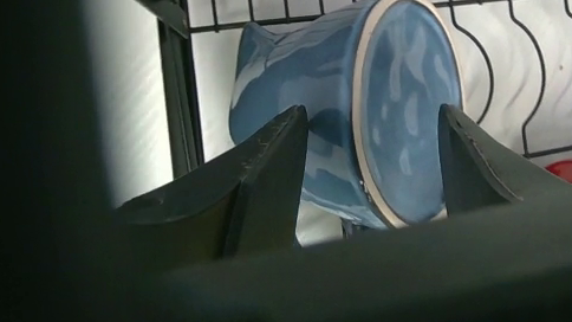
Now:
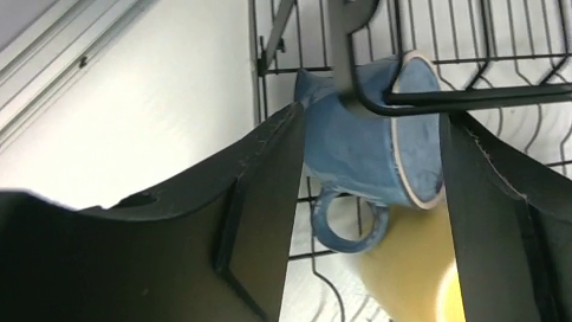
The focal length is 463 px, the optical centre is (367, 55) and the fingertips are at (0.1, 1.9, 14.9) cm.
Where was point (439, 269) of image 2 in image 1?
out of view
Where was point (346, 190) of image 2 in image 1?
[317, 205]
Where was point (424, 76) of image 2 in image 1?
[422, 26]
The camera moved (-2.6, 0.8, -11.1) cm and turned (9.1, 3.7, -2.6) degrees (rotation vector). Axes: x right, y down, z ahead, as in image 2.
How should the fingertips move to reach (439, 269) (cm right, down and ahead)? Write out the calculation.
In image 1: out of view, so can't triangulate
Depth ≈ 23.3 cm
Right of the camera = (x − centre x) × depth ÷ focal length = (439 − 367) × 23.3 ÷ 463 = 3.6 cm
Down from the camera = (y − centre y) × depth ÷ focal length = (269 − 55) × 23.3 ÷ 463 = 10.8 cm
From the fingertips = (right, down, depth) − fingertips = (3.6, 10.8, 23.3) − (0.1, 1.9, 14.9) = (3.5, 8.9, 8.4) cm
Would the fingertips close on that exact spot? no
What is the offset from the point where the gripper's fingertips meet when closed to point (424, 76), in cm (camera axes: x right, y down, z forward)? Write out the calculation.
In image 1: (422, 26)
Lens distortion: small
Without the rotation = (422, 26) rotated by (-9.1, -3.7, 2.6) degrees = (392, 102)
Shift in x = 392 − 424 = -32 px
Pixels from centre = 392 − 367 = 25 px
Depth = (focal length × move right − pixels from centre × move ahead) ÷ shift = (463 × (-2.6) − 25 × (-11.1)) ÷ (-32) = (-1203.8 − (-277.5)) ÷ (-32) = -926.3 ÷ (-32) = 28.9 cm
Right of the camera = (x − centre x) × depth ÷ focal length = (424 − 367) × 28.9 ÷ 463 = 3.6 cm
Down from the camera = (y − centre y) × depth ÷ focal length = (76 − 55) × 28.9 ÷ 463 = 1.3 cm
From the fingertips = (right, down, depth) − fingertips = (3.6, 1.3, 28.9) − (0.1, 1.9, 14.9) = (3.5, -0.6, 14.0) cm
Would the fingertips close on that exact spot? no
